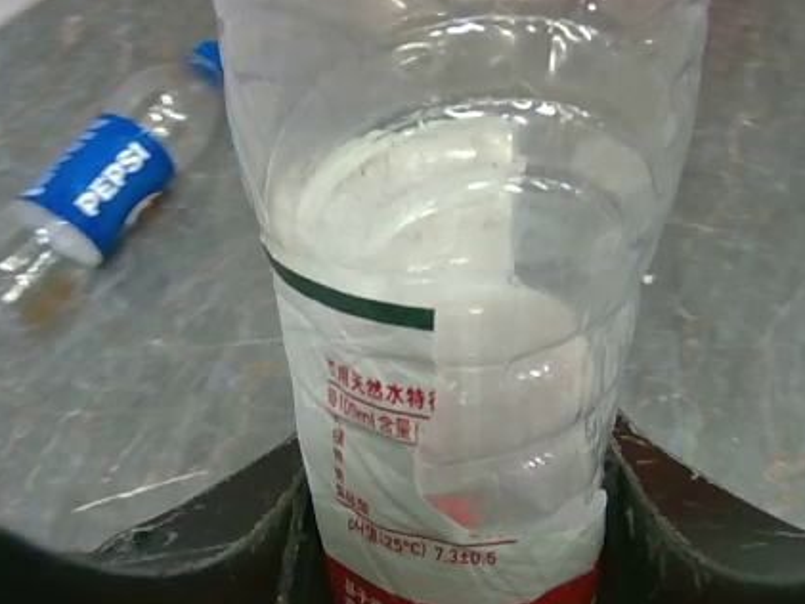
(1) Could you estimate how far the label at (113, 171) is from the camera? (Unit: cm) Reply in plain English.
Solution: The range from the camera to the label at (113, 171) is 44.3 cm.
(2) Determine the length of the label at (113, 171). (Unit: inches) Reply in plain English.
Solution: At its longest, the label at (113, 171) measures roughly 2.8 in.
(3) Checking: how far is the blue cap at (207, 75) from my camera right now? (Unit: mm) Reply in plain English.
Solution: Seen from the camera, the blue cap at (207, 75) lies at a depth of 512 mm.
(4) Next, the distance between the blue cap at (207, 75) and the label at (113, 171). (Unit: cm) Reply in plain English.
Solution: The 3D distance between the blue cap at (207, 75) and the label at (113, 171) comes to 10.8 cm.
